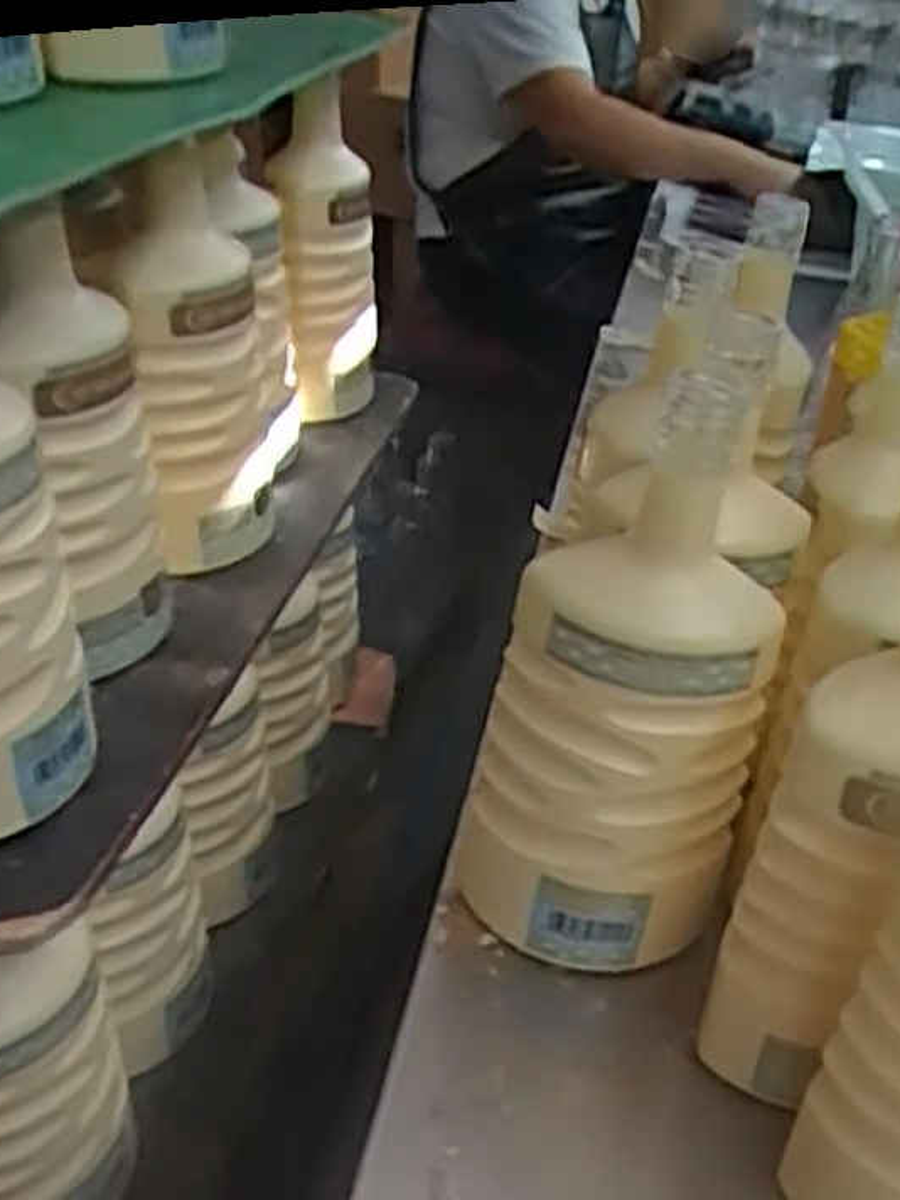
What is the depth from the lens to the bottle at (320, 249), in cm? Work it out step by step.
Edges: (303, 85), (354, 414)
Physical size across the view: about 20.4 cm
Size in pixels = sqrt((354 - 303)^2 + (414 - 85)^2) = 333 px
Focal length: about 1240 px
Distance from the camera = focal length * physical size / size in pixels = 1240 * 20.4 / 333 = 76.0 cm
